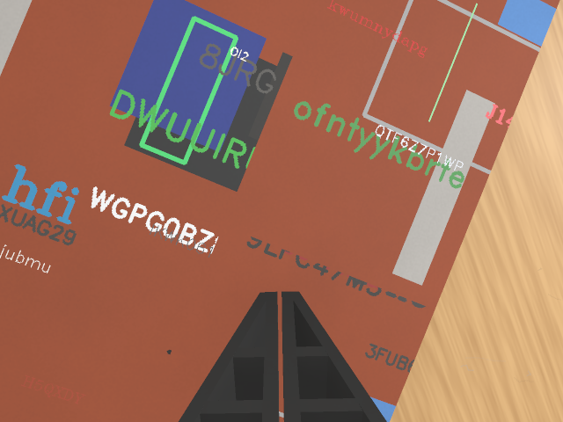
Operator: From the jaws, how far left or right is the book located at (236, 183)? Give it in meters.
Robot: Left by 0.012m.
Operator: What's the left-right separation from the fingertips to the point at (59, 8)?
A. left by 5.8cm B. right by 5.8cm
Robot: A.
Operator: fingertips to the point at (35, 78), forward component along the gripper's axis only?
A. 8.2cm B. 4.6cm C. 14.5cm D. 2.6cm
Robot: D.
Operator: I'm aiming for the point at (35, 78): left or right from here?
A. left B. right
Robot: A.
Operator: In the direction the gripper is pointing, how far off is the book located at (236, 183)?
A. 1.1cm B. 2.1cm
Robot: B.
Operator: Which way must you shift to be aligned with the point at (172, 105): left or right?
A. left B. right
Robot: A.
